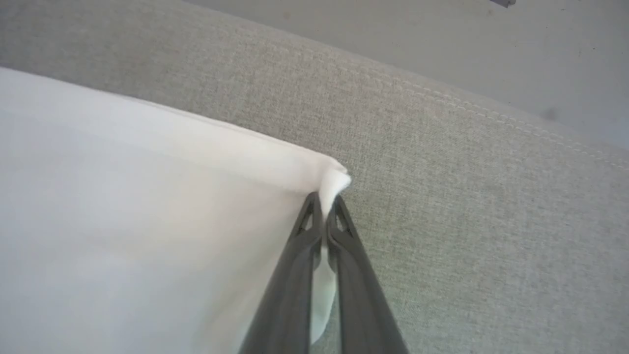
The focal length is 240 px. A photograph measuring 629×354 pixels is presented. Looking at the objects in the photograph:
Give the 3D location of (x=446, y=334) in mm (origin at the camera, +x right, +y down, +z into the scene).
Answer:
(61, 74, 110)

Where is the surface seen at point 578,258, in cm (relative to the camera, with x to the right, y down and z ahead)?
(14.1, 4.4, 12.2)

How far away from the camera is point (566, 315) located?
0.12 m

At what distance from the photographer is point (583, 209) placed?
127mm

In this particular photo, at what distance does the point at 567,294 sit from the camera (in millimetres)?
118

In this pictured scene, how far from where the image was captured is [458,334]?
4.38 inches

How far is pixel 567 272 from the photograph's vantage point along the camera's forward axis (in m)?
0.12

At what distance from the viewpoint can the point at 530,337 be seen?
0.374 feet

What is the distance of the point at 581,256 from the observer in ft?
0.40

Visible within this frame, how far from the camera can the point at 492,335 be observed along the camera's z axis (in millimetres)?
115

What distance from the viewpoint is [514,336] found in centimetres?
11.3
